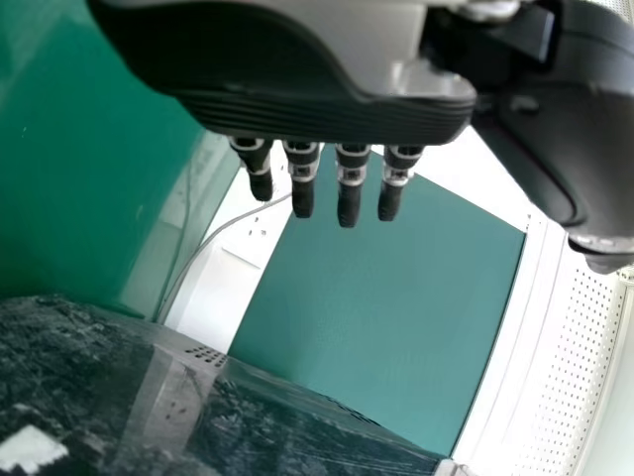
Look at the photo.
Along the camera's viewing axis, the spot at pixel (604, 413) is 73.1 centimeters out.
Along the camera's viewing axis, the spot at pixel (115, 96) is 20.7 centimeters out.
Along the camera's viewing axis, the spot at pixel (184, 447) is 11.2 centimeters out.
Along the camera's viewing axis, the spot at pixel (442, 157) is 74.8 centimeters out.
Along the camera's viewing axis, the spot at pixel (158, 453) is 10.0 centimeters out.
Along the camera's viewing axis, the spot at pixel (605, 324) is 79.2 centimeters out.
